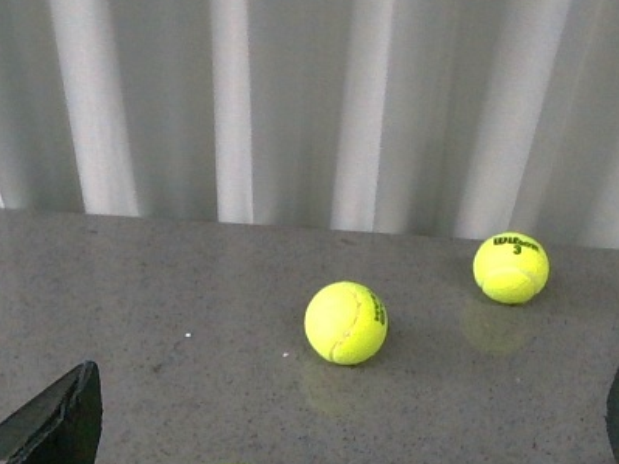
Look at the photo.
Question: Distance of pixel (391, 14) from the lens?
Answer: 596 mm

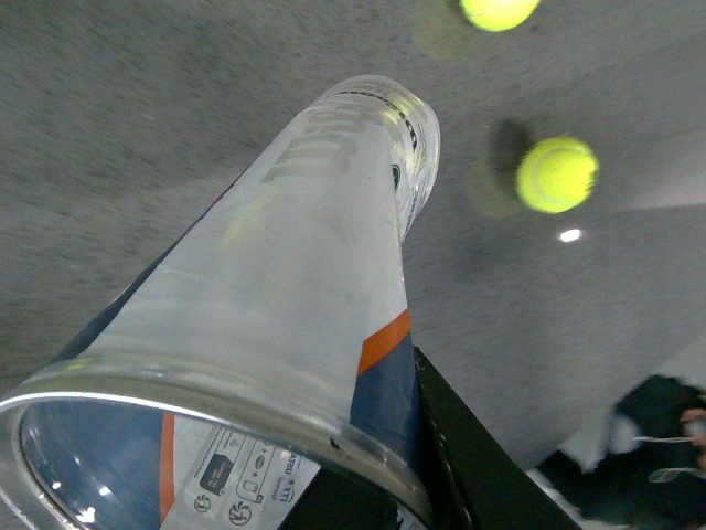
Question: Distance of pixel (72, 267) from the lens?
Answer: 243 mm

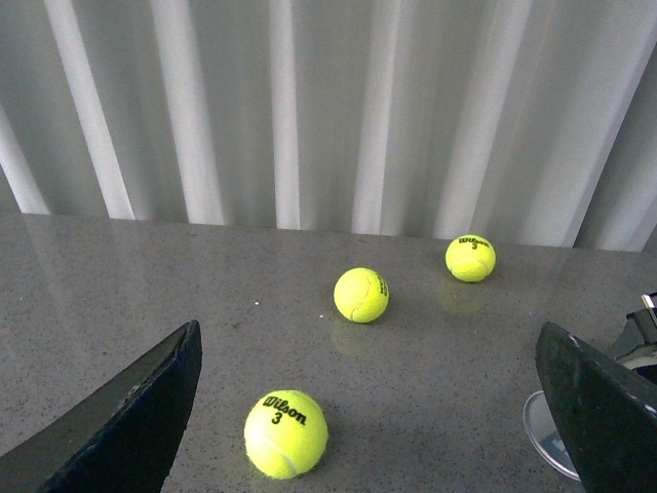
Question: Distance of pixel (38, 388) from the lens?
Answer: 403 mm

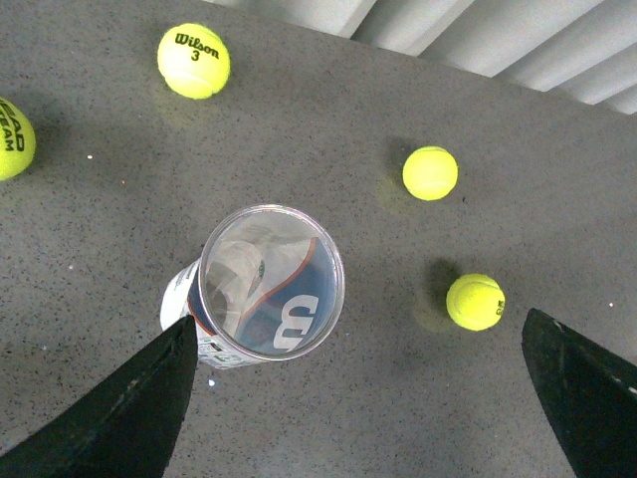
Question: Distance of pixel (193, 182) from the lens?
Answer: 400 mm

